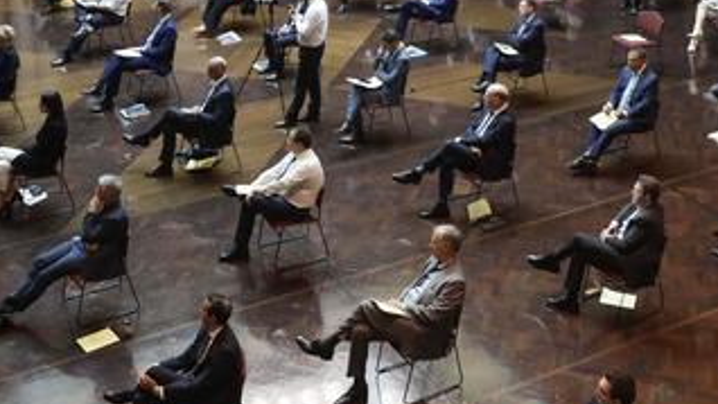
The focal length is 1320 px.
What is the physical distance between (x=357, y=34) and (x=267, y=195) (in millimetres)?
6453

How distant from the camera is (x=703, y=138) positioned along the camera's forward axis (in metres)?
13.2

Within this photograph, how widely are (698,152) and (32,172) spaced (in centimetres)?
631

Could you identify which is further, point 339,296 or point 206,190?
point 206,190

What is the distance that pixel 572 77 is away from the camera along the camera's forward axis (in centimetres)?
1497

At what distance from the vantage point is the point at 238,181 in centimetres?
1218

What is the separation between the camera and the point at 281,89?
47.2ft

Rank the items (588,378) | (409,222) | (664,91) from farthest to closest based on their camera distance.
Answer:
(664,91) → (409,222) → (588,378)

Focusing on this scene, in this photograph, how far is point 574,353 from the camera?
31.0 ft

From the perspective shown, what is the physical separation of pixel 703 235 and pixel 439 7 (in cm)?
542

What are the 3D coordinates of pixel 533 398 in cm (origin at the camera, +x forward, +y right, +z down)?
(890, 118, 133)

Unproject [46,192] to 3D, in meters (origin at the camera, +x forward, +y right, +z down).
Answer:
(11.94, -2.75, -0.08)

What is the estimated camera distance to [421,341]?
8.57 metres

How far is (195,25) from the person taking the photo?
16597mm

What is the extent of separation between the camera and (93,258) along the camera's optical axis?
957cm

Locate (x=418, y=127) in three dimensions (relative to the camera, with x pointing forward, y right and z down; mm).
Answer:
(13444, 611, -760)

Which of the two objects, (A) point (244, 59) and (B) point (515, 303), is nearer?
(B) point (515, 303)

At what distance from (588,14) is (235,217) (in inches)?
300

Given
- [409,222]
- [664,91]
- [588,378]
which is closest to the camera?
[588,378]

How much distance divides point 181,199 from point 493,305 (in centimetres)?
323

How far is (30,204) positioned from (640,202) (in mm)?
5330

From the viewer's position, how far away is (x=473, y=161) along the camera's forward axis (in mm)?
11312
